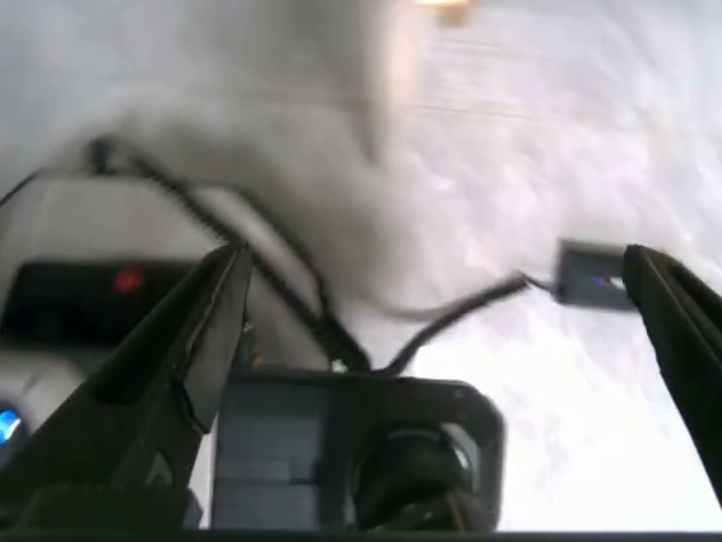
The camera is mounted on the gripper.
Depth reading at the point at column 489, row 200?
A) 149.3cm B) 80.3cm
B
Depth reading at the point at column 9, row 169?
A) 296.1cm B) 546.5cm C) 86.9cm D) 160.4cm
C
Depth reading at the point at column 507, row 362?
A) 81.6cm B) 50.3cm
A
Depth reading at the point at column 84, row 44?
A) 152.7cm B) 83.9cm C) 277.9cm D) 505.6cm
B
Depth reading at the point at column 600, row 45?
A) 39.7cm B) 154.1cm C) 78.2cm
C
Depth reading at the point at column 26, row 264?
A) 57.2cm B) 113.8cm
A
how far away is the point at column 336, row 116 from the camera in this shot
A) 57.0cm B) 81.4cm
B
